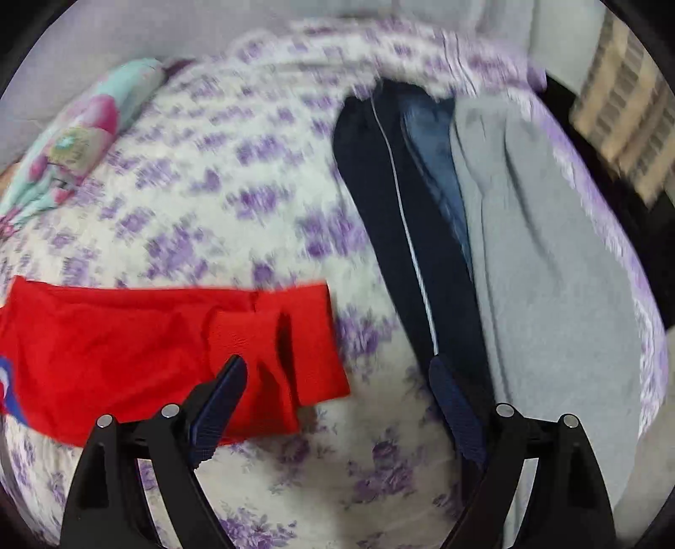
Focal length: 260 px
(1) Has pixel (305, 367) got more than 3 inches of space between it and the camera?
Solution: Yes.
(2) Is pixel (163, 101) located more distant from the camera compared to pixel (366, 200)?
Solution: Yes.
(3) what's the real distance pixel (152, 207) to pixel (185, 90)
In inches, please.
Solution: About 15.5 inches.
